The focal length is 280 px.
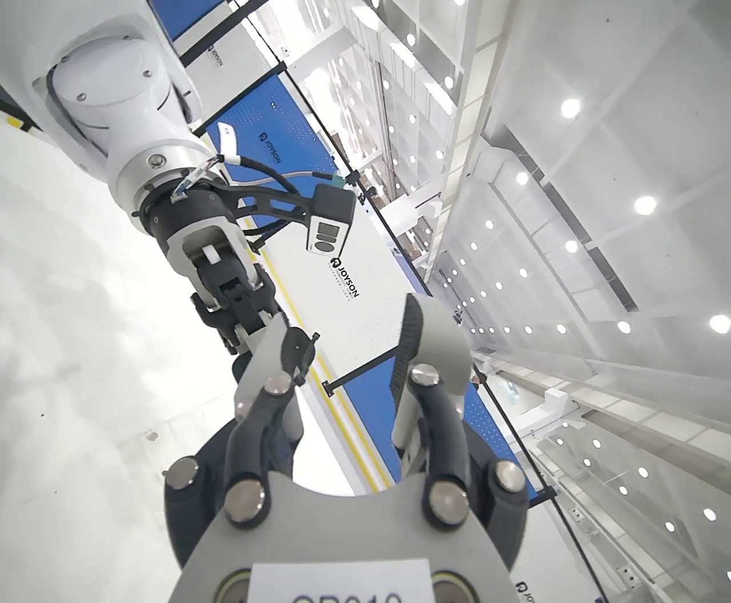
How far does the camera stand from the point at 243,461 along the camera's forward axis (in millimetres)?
63

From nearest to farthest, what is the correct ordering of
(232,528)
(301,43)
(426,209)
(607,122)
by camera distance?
(232,528) → (607,122) → (301,43) → (426,209)

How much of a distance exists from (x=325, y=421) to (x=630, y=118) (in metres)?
3.98

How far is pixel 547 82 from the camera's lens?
290.0 cm

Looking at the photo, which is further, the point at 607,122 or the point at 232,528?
the point at 607,122

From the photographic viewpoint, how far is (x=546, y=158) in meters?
3.57

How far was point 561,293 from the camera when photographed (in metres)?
4.75

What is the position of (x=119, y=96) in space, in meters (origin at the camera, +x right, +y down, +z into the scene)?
(-0.158, -0.138, 0.169)

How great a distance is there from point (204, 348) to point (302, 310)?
1.96m

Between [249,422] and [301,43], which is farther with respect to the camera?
[301,43]

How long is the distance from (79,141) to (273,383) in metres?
0.24

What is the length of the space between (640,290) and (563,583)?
11.965 feet

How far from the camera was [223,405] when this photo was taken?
1.311ft

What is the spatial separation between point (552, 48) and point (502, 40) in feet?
1.86

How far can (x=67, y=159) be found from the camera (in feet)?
1.16

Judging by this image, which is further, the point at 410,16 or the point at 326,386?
the point at 410,16

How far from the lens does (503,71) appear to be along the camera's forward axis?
10.832 feet

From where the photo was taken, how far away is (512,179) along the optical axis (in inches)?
169.89

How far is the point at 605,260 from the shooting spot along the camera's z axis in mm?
3743

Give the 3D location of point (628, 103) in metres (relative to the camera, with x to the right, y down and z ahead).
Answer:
(2.636, -1.918, 2.315)

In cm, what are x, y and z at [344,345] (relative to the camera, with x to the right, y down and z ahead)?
(-10.4, 38.3, 233.4)

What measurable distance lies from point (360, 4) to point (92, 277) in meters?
5.76

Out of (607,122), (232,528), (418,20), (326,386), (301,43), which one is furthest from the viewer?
(301,43)
